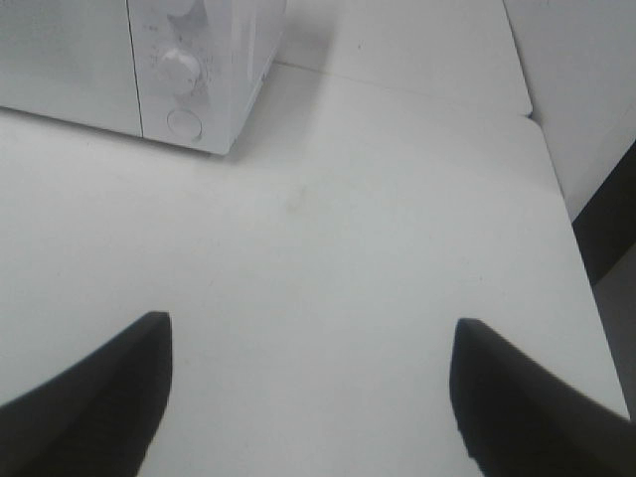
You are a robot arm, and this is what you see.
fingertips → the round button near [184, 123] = 0.430 meters
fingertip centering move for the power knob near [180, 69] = 0.115 meters left, 0.039 meters up
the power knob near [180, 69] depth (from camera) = 0.445 meters
